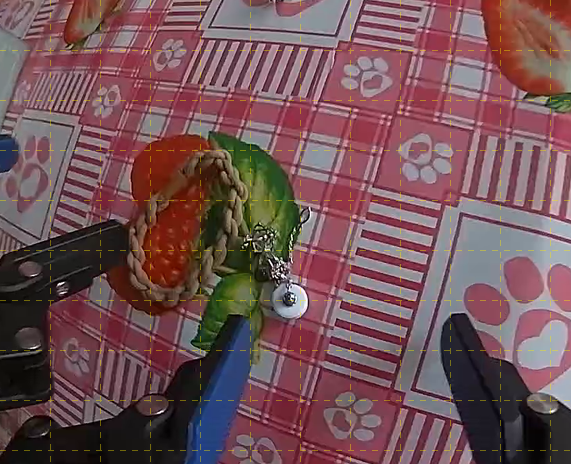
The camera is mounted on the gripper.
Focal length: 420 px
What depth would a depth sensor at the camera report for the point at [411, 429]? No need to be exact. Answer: 12 centimeters
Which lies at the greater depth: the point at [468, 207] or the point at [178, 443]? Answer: the point at [468, 207]
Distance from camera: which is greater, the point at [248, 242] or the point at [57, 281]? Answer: the point at [248, 242]
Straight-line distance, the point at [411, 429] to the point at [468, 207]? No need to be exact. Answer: 8 centimeters
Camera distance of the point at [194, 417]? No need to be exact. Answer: 7 centimeters
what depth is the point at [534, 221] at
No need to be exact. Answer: 12 centimeters
